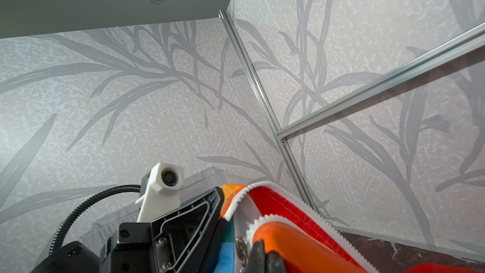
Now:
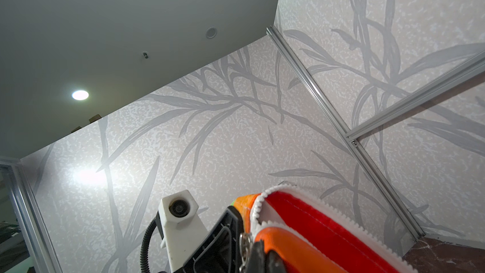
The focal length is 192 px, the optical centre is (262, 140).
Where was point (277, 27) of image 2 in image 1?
[230, 13]
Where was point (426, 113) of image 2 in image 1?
[337, 122]
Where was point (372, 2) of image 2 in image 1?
[313, 17]
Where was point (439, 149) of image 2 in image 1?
[342, 153]
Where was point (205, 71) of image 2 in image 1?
[140, 31]
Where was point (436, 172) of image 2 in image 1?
[338, 172]
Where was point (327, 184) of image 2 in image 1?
[254, 175]
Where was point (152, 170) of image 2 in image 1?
[40, 130]
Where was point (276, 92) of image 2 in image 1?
[218, 77]
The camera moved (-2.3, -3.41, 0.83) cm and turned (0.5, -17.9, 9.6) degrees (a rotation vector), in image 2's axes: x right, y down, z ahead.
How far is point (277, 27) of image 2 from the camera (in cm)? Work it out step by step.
Match in image 1: (230, 13)
Lens distortion: small, but non-square pixels can throw off triangulation
Depth: about 83.1 cm
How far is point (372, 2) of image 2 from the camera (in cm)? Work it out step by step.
Match in image 1: (313, 17)
Lens distortion: small, but non-square pixels can throw off triangulation
Depth: about 46.1 cm
